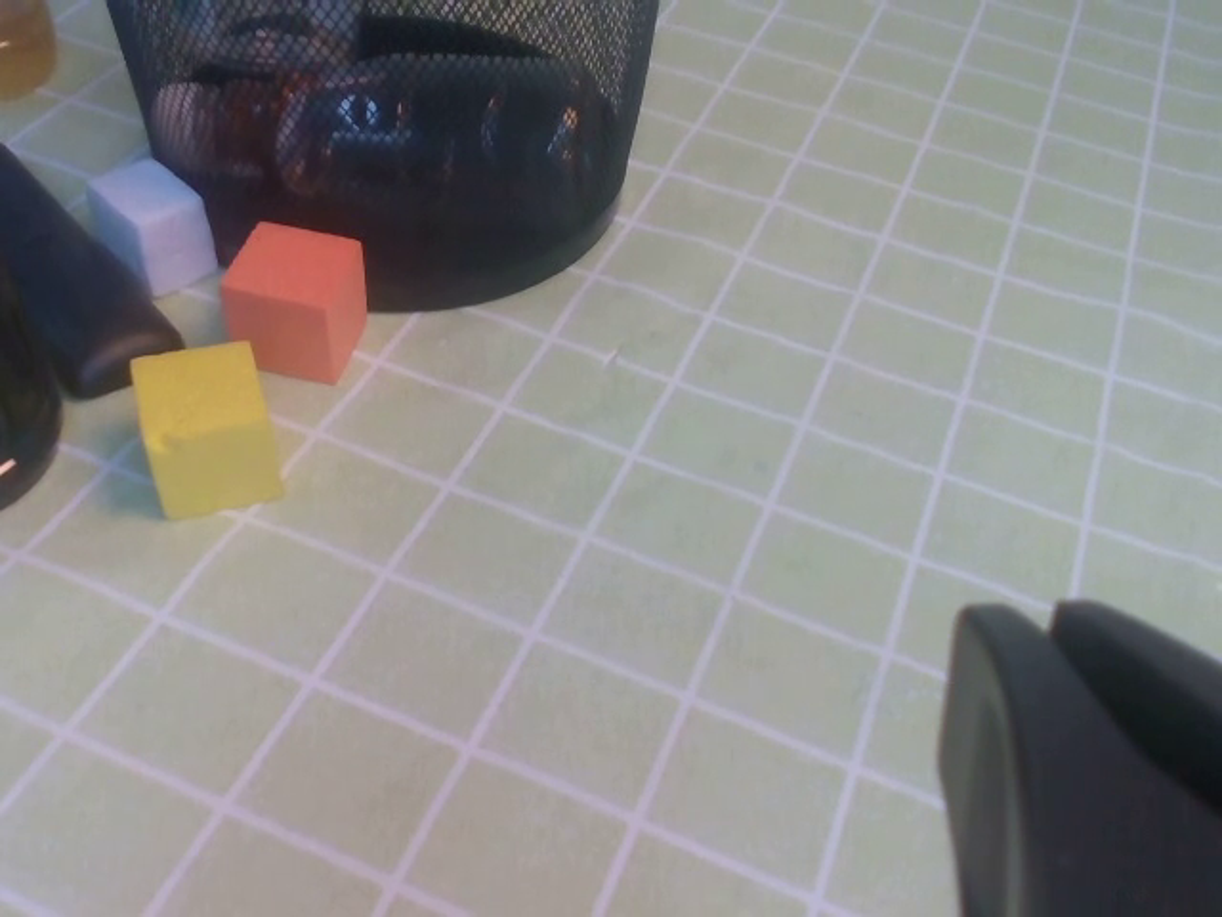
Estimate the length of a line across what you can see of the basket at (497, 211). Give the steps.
Actual span ≈ 17.7 cm
Edge pixels: (153, 154), (629, 154)
Apparent span = 629 − 153 = 476 px
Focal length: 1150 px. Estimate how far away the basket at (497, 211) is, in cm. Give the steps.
Depth = focal length × actual span / apparent span = 1150 × 17.7 / 476 = 42.8 cm
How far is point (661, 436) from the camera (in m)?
0.400
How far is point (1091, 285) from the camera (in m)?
0.476
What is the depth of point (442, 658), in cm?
33.4
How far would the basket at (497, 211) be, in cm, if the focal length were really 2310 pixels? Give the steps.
Depth = focal length × actual span / apparent span = 2310 × 17.7 / 476 = 85.9 cm
